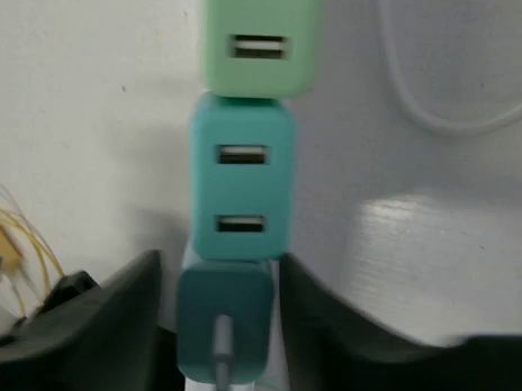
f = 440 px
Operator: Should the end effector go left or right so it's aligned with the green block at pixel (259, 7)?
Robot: right
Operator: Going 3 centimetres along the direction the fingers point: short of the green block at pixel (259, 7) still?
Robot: No
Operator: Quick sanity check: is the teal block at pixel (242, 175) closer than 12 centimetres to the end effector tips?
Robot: Yes
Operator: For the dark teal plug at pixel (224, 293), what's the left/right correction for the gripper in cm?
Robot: right: 0.3
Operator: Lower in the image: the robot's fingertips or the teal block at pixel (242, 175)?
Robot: The robot's fingertips
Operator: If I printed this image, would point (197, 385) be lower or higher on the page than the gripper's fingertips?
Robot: Lower
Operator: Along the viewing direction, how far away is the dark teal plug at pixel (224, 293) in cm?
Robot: 11.7
